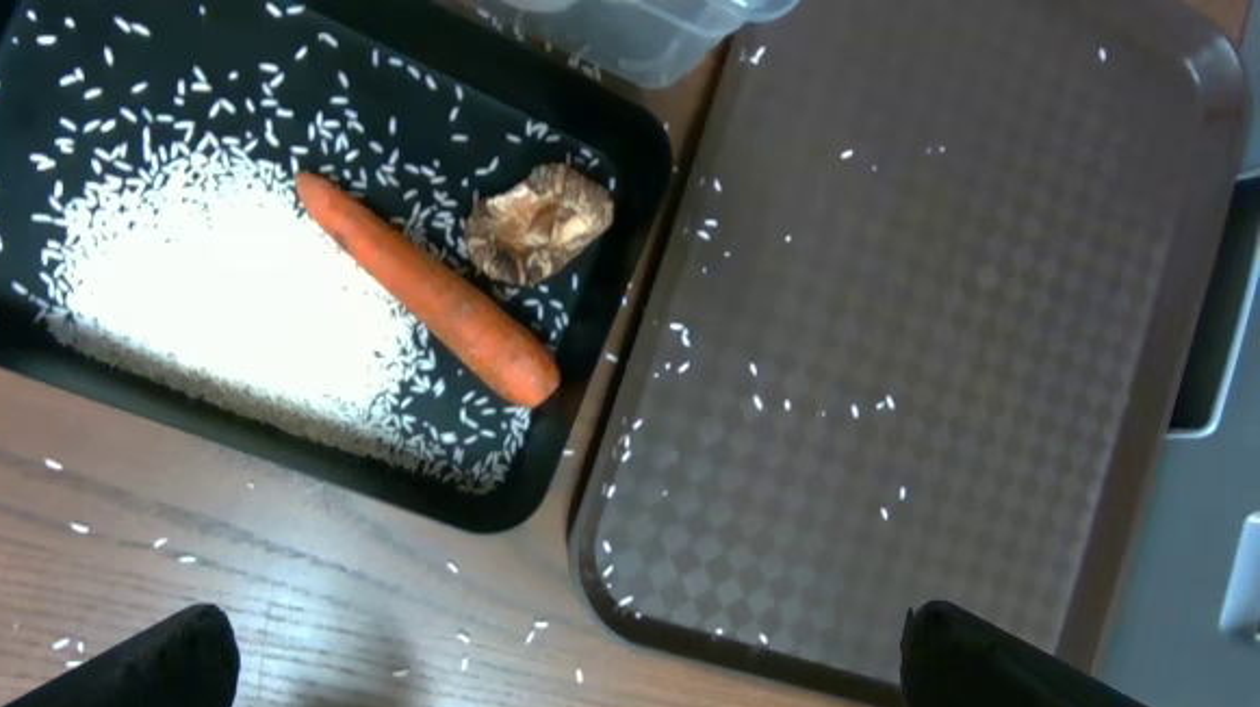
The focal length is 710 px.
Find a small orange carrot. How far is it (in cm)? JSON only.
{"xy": [486, 337], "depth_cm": 28.8}
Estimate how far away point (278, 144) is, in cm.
29.2
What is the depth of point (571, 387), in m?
0.31
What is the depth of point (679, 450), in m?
0.33
